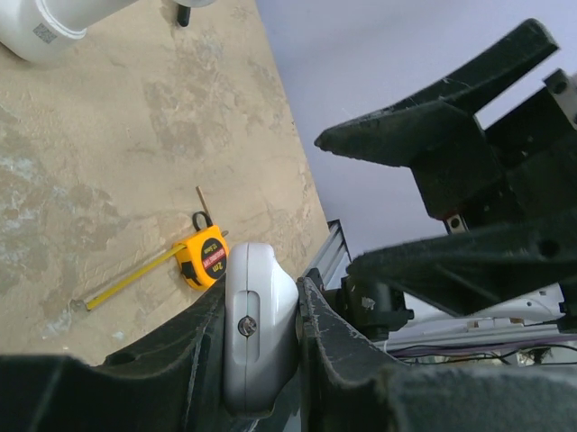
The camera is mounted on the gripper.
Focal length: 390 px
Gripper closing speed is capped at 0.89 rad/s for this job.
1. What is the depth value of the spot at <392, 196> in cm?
76.2 centimetres
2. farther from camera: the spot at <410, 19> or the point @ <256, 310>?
the spot at <410, 19>
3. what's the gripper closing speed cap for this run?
The cap is 0.89 rad/s.
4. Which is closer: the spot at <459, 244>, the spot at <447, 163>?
the spot at <459, 244>
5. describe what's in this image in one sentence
A wrist camera view shows dark gripper fingers around a white rounded object, with a yellow-orange tape measure on a worn beige surface and a second black gripper at the right.
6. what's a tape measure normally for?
It's used to measure lengths and distances.
